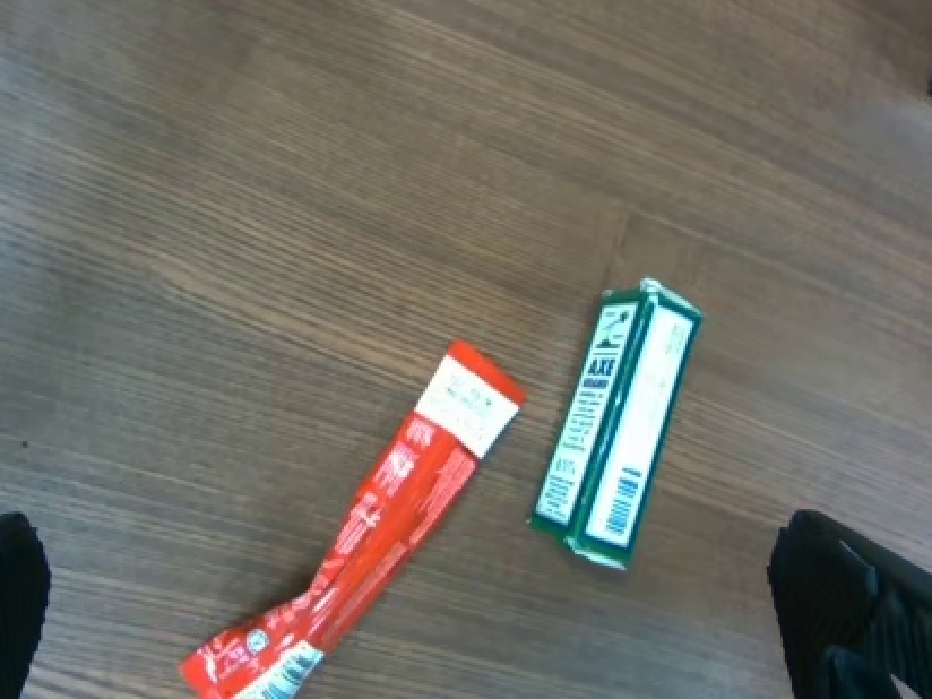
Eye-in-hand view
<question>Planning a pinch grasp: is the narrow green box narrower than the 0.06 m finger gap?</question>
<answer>Yep</answer>
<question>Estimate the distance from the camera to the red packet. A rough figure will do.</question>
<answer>0.24 m</answer>
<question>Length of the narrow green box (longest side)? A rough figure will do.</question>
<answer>0.10 m</answer>
